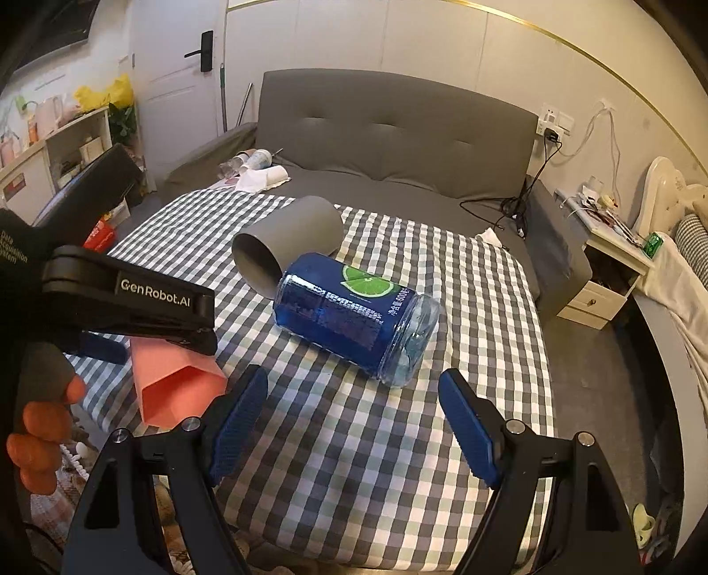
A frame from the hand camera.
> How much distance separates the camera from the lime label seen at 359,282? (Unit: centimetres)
Approximately 18.7 centimetres
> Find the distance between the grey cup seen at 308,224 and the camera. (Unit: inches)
Approximately 9.5 inches
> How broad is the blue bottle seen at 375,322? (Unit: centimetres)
Approximately 6.0 centimetres
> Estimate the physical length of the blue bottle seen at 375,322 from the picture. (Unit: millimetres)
Approximately 108 millimetres
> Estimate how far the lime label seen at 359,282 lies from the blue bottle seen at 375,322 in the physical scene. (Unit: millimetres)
Approximately 34 millimetres
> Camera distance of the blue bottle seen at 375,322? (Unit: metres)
Approximately 0.167 metres
